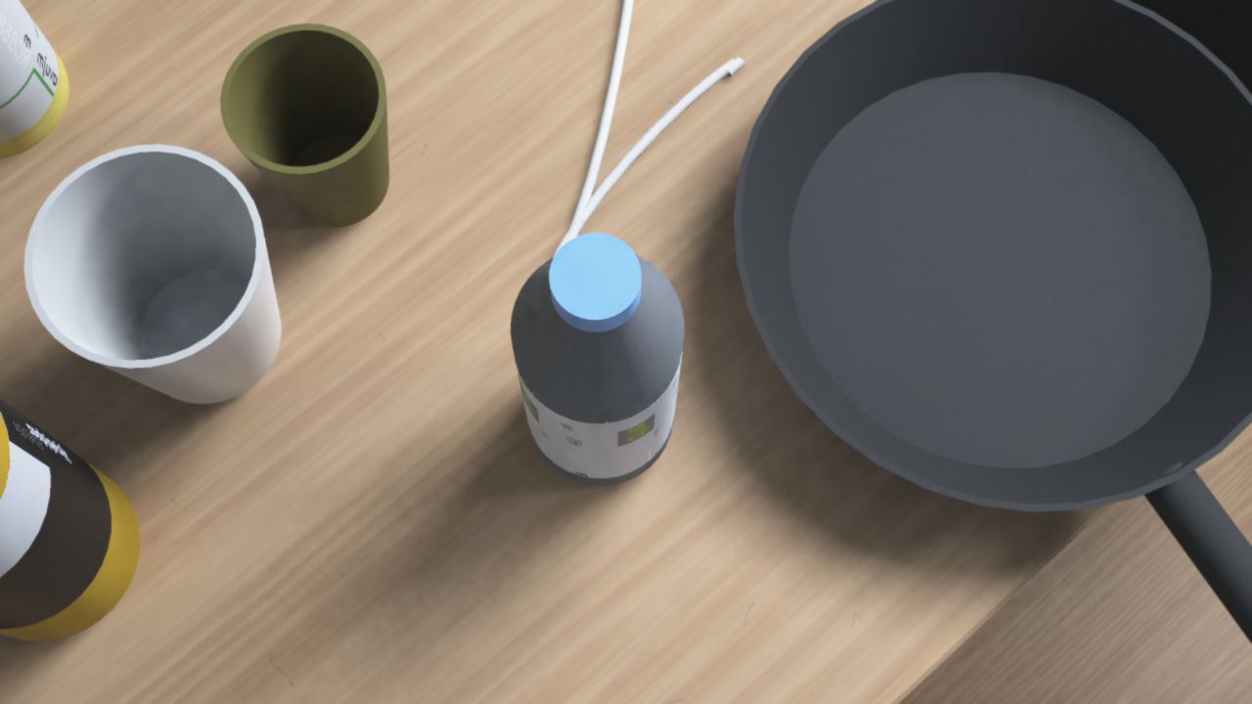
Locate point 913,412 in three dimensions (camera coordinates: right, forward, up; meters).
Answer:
(0.123, 0.682, -0.026)

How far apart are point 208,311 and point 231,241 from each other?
0.042 m

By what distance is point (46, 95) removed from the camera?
706 millimetres

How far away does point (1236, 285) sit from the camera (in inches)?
27.05

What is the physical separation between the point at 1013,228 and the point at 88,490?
404mm

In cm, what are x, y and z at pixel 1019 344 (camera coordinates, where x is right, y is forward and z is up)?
(17.1, 69.1, 0.3)

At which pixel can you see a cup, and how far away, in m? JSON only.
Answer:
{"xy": [312, 120], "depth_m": 0.706}

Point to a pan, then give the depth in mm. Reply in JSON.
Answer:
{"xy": [1014, 256], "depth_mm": 703}

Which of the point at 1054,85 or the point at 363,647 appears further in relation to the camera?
the point at 1054,85

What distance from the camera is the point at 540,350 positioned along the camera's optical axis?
1.808ft

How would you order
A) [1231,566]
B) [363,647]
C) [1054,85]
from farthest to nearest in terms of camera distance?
[1054,85] > [363,647] > [1231,566]

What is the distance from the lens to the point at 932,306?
696 millimetres

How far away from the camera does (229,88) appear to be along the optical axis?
2.100ft

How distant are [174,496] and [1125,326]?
1.361 feet

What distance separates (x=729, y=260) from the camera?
2.318 feet

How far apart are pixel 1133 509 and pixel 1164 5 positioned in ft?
1.661

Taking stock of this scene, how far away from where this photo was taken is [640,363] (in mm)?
550

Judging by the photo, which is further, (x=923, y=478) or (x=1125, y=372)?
(x=1125, y=372)

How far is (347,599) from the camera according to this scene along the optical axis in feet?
2.169
